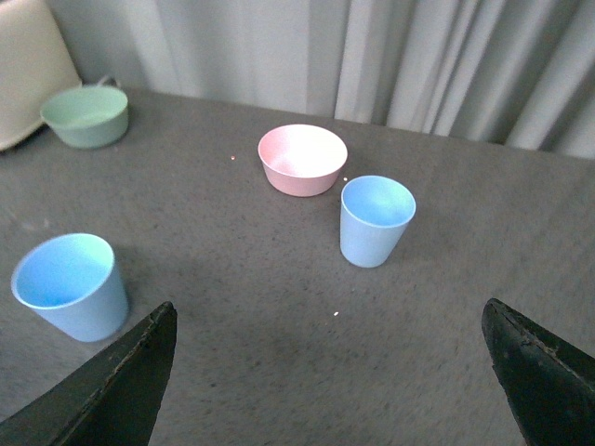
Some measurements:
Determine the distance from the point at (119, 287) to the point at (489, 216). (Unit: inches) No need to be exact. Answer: 17
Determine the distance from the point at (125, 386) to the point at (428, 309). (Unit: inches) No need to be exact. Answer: 14
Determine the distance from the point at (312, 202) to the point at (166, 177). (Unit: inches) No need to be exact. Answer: 8
